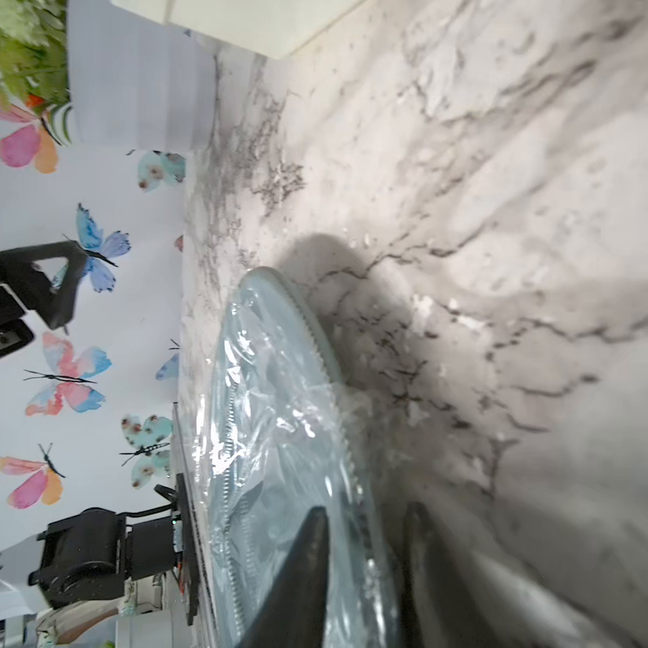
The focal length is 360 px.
- What forward distance along the approach axis separates the fingertips from the plastic wrap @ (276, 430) in centimetres? Round it.
= 5
- If you want to line up with the plastic wrap, is it a left or a right move?
= left
